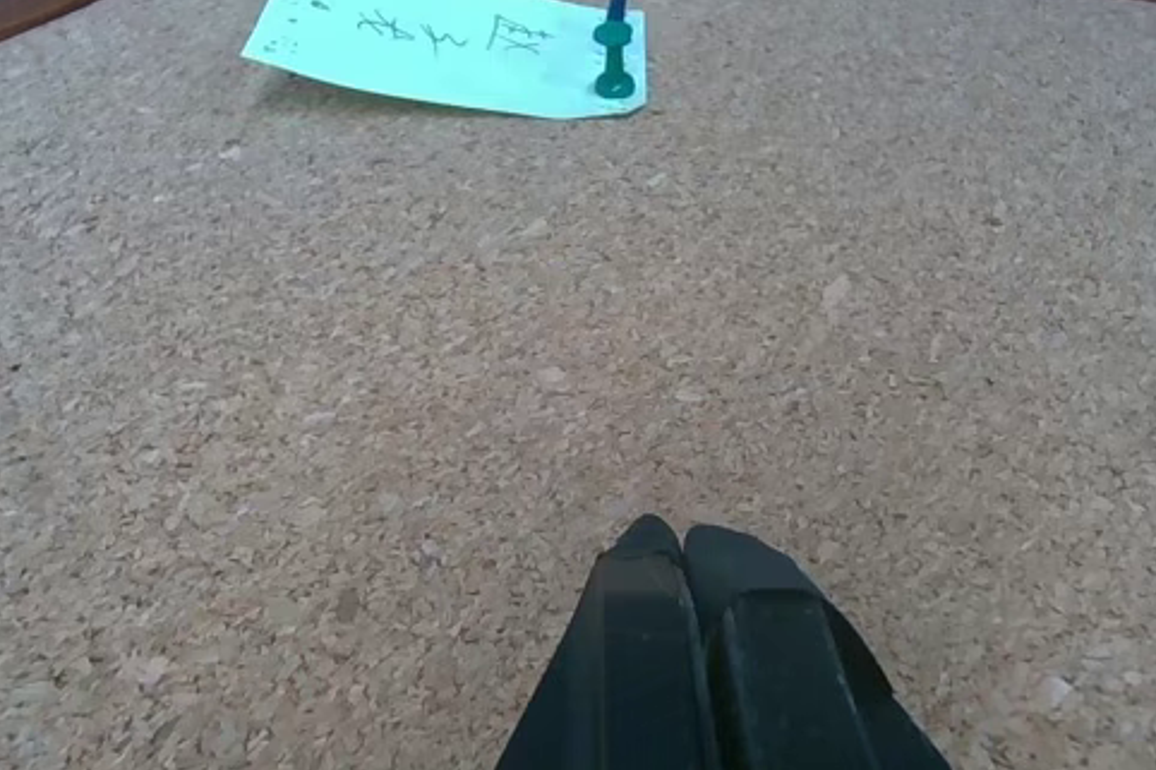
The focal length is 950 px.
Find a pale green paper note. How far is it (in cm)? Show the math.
Location: (447, 61)
Edge pixels: (266, 6), (646, 56)
Size in the image = sqrt((646 - 266)**2 + (56 - 6)**2) = 383 px
Real size ~ 7.8 cm
Depth = focal length * real size / size in the image = 950 * 7.8 / 383 = 19.3 cm
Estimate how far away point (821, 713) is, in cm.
6.8
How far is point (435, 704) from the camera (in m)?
0.100
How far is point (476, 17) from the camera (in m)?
0.204
